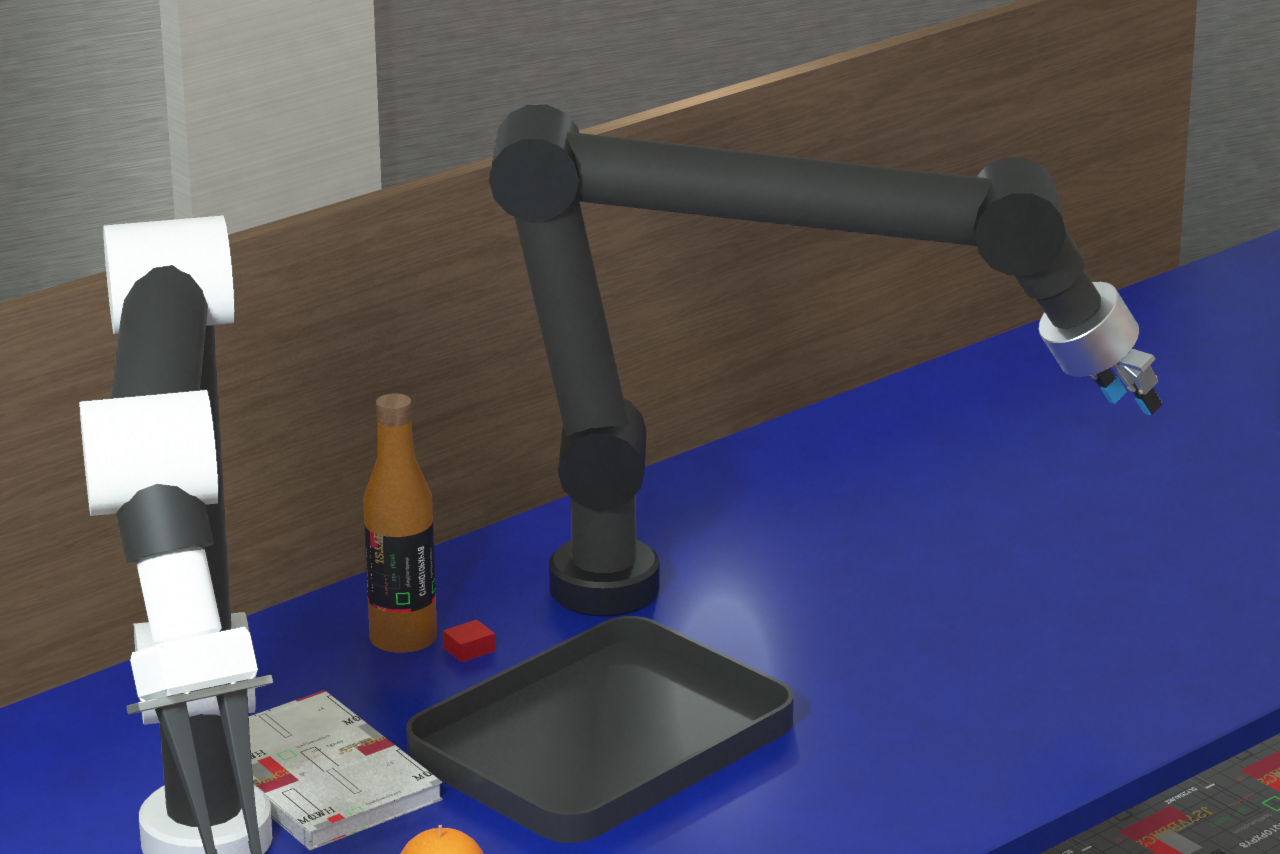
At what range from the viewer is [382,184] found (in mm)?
5251

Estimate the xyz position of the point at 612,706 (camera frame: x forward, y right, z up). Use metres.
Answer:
(2.903, -0.023, -0.239)

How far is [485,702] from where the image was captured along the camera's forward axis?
2902 millimetres

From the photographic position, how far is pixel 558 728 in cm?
287.1

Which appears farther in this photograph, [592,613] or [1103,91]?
[1103,91]

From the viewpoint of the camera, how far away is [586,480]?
2.998 metres

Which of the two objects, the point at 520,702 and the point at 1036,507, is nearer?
the point at 520,702

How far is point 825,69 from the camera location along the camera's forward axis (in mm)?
3577

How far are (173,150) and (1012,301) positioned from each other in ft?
4.604

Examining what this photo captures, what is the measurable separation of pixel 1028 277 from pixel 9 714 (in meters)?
0.945

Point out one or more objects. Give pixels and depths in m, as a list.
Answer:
- tray (599, 727): 2.872 m
- block (469, 640): 2.978 m

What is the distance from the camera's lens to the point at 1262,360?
353.5cm

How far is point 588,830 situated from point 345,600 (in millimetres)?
460

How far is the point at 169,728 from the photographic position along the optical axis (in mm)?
2290

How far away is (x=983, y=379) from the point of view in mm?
3497

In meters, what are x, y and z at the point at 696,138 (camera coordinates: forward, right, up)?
(3.490, 0.058, 0.296)

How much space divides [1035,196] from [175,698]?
923mm

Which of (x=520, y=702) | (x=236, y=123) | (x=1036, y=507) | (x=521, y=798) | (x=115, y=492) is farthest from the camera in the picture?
(x=236, y=123)
